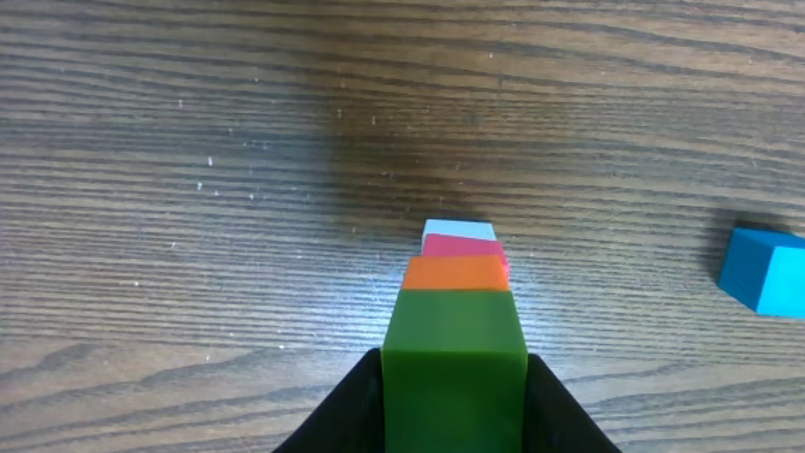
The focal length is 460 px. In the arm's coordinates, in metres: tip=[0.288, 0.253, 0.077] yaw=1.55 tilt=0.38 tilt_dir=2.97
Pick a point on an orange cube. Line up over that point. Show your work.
Orange cube: pixel (454, 272)
Spot straight below the gripper: (455, 372)
Offset right in the image ≈ 0.000 m
Offset up in the image ≈ 0.014 m
Image right, in the arm's axes = (cos(yaw), sin(yaw)) = (cos(1.55), sin(1.55)) = (0.021, 1.000)
Image up, in the arm's axes = (-sin(yaw), cos(yaw)) = (-1.000, 0.021)
Move = offset right · image right + offset up · image up = 0.000 · (0.021, 1.000) + 0.014 · (-1.000, 0.021) = (-0.014, 0.000) m
Target = tip + move = (0.288, 0.253) + (-0.014, 0.000) = (0.274, 0.253) m
Distance to move = √((-0.014)² + 0.000²) = 0.014 m
Lined up to begin with (within 0.02 m)? 0.014 < 0.02, so yes
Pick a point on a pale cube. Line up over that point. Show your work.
Pale cube: pixel (461, 230)
Spot straight below the gripper: (455, 372)
Offset right in the image ≈ 0.002 m
Offset up in the image ≈ 0.014 m
Image right, in the arm's axes = (cos(yaw), sin(yaw)) = (cos(1.55), sin(1.55)) = (0.021, 1.000)
Image up, in the arm's axes = (-sin(yaw), cos(yaw)) = (-1.000, 0.021)
Move = offset right · image right + offset up · image up = 0.002 · (0.021, 1.000) + 0.014 · (-1.000, 0.021) = (-0.014, 0.002) m
Target = tip + move = (0.288, 0.253) + (-0.014, 0.002) = (0.274, 0.255) m
Distance to move = √((-0.014)² + 0.002²) = 0.014 m
Lined up to begin with (within 0.02 m)? 0.014 < 0.02, so yes
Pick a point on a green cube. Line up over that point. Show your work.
Green cube: pixel (454, 347)
Spot straight below the gripper: (455, 372)
Offset right in the image ≈ 0.000 m
Offset up in the image ≈ 0.011 m
Image right, in the arm's axes = (cos(yaw), sin(yaw)) = (cos(1.55), sin(1.55)) = (0.021, 1.000)
Image up, in the arm's axes = (-sin(yaw), cos(yaw)) = (-1.000, 0.021)
Move = offset right · image right + offset up · image up = 0.000 · (0.021, 1.000) + 0.011 · (-1.000, 0.021) = (-0.011, 0.000) m
Target = tip + move = (0.288, 0.253) + (-0.011, 0.000) = (0.277, 0.253) m
Distance to move = √((-0.011)² + 0.000²) = 0.011 m
Lined up to begin with (within 0.02 m)? 0.011 < 0.02, so yes
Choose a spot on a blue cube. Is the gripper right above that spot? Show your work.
Blue cube: pixel (781, 272)
Spot straight below the gripper: (455, 372)
Offset right in the image ≈ 0.113 m
Offset up in the image ≈ -0.001 m
Image right, in the arm's axes = (cos(yaw), sin(yaw)) = (cos(1.55), sin(1.55)) = (0.021, 1.000)
Image up, in the arm's axes = (-sin(yaw), cos(yaw)) = (-1.000, 0.021)
Move = offset right · image right + offset up · image up = 0.113 · (0.021, 1.000) + (-0.001) · (-1.000, 0.021) = (0.003, 0.113) m
Target = tip + move = (0.288, 0.253) + (0.003, 0.113) = (0.291, 0.366) m
Distance to move = √(0.003² + 0.113²) = 0.113 m
Lined up (within 0.02 m)? 0.113 ≥ 0.02, so no
